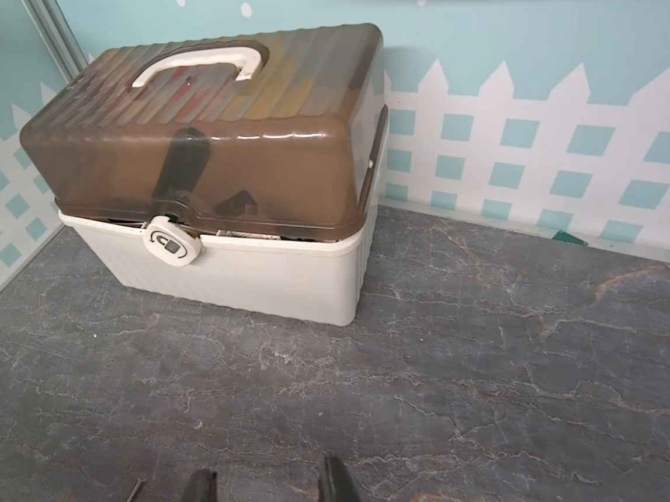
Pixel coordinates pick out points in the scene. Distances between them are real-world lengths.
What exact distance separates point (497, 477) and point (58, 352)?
47.9 centimetres

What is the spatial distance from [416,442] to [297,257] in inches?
7.21

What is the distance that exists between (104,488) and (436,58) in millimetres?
520

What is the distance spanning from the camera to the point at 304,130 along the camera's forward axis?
269 mm

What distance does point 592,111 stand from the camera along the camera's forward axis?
436 millimetres

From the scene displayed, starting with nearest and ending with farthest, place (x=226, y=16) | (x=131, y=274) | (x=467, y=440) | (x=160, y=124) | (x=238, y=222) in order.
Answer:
(x=160, y=124) < (x=238, y=222) < (x=467, y=440) < (x=131, y=274) < (x=226, y=16)

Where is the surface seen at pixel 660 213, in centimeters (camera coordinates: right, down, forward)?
(32.5, -3.3, 48.2)

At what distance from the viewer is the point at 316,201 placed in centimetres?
30.4

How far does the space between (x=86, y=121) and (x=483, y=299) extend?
1.374ft

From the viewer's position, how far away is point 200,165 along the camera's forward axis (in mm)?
304

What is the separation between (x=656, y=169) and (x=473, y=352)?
24.2 centimetres

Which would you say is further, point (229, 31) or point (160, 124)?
point (229, 31)

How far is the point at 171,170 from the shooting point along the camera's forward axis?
1.030 ft

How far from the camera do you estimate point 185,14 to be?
503mm

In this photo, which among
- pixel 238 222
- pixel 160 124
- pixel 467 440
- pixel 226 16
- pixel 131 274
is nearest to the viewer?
pixel 160 124

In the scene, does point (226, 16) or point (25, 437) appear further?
point (226, 16)

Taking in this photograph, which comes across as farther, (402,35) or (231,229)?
(402,35)

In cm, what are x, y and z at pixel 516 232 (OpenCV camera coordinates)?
(20.0, -1.8, 50.3)

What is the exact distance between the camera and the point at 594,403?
0.37 meters

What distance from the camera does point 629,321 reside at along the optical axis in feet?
1.38

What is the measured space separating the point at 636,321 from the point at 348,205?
0.999ft

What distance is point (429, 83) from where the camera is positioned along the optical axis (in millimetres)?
465

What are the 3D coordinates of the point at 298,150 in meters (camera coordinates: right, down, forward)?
(-0.028, -0.065, 0.277)
